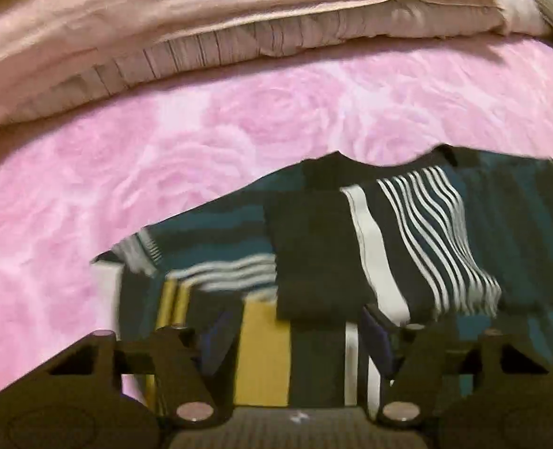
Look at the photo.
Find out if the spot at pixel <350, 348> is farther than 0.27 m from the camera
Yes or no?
No
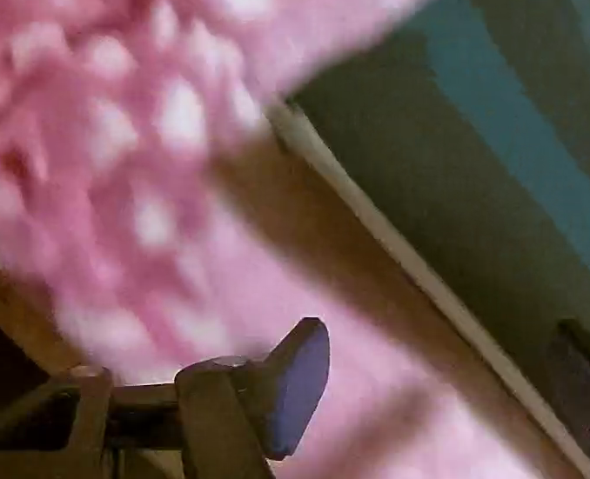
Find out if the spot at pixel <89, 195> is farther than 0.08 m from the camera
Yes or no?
Yes
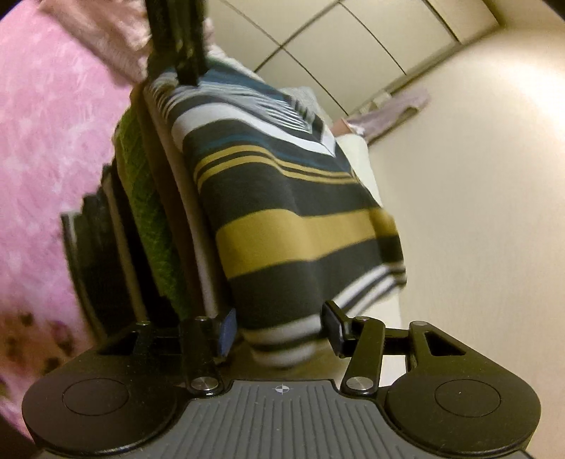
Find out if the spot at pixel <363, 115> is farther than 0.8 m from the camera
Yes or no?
Yes
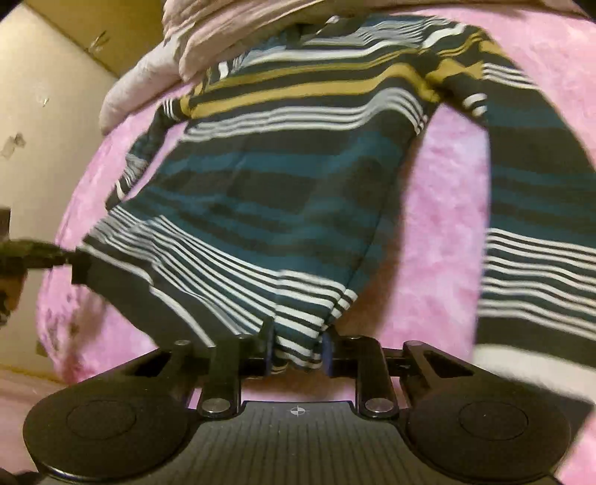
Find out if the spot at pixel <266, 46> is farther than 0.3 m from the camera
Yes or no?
Yes
